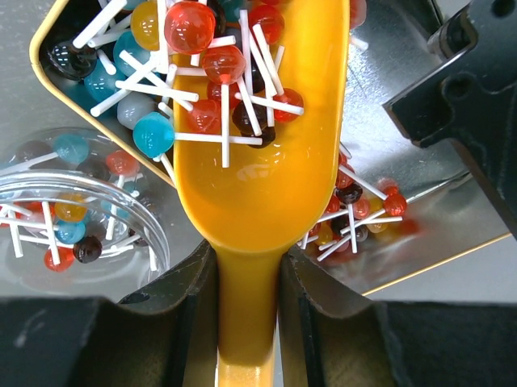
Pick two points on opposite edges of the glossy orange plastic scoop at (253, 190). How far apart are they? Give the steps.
Actual span ≈ 5.7 cm
Edges: (177, 182), (329, 198)
Span in the image = sqrt((329 - 177)^2 + (198 - 182)^2) = 153 px
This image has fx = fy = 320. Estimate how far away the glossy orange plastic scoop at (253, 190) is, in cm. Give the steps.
Depth = focal length * actual span / span in the image = 320 * 5.7 / 153 = 11.9 cm
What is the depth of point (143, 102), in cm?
13.5
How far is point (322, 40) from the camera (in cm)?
11.4
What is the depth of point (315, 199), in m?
0.119
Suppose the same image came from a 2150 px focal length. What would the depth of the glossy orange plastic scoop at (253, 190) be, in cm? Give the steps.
Depth = focal length * actual span / span in the image = 2150 * 5.7 / 153 = 80.1 cm
